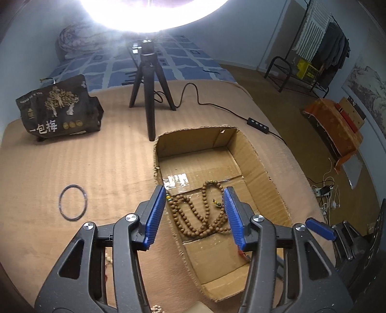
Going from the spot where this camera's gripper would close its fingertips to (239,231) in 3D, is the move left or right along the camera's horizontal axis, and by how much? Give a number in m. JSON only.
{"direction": "right", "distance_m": 0.025}

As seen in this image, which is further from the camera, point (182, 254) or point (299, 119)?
point (299, 119)

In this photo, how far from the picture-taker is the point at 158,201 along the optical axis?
0.097 meters

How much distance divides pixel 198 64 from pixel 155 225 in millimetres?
735

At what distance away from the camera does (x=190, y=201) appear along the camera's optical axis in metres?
0.239

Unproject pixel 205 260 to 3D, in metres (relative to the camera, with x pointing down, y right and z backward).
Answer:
(0.169, 0.019, -0.185)

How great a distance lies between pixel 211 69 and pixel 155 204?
0.700 meters

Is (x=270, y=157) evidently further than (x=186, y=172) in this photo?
Yes

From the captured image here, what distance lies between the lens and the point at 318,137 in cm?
111.7

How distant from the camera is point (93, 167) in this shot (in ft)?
0.802

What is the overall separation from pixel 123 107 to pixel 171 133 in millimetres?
213

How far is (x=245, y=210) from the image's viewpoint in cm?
8.5

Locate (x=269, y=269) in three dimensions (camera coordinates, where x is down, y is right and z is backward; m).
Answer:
(0.047, 0.030, -0.039)

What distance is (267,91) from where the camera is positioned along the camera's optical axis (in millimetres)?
1374

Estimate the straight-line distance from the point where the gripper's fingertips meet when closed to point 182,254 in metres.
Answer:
0.086

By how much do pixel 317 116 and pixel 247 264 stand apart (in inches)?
63.47

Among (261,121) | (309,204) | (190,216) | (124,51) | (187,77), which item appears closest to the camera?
(190,216)

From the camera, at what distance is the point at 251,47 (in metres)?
1.439

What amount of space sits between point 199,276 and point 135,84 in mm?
395

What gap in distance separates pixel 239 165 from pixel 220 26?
1640 mm

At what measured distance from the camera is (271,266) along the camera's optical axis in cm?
4.0

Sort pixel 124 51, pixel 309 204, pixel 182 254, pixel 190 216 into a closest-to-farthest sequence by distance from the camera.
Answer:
pixel 182 254 → pixel 190 216 → pixel 309 204 → pixel 124 51

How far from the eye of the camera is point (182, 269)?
0.582 feet

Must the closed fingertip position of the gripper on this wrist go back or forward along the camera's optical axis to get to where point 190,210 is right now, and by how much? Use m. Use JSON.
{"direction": "forward", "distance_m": 0.103}

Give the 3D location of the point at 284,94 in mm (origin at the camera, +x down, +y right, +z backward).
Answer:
(-693, 1092, -1462)

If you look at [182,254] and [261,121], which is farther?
[261,121]

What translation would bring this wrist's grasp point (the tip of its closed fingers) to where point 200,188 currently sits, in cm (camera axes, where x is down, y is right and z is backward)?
(3.0, 1.2, -12.7)
